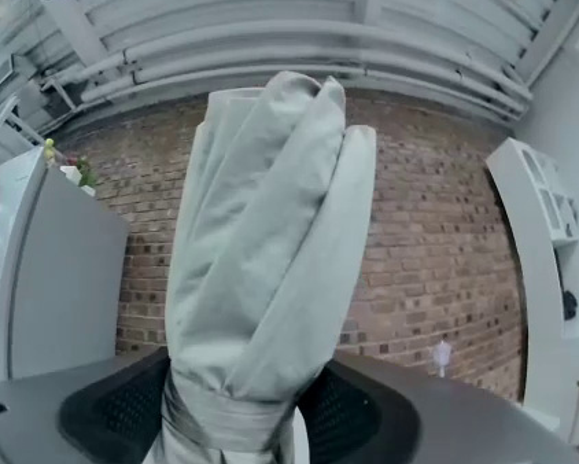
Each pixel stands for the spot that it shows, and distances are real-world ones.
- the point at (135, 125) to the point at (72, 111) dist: 72.8 centimeters
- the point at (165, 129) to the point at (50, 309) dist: 133.7 centimeters
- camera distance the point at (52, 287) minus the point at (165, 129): -87.0 centimeters
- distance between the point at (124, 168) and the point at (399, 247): 172.0 centimeters
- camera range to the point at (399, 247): 106.9 centimeters
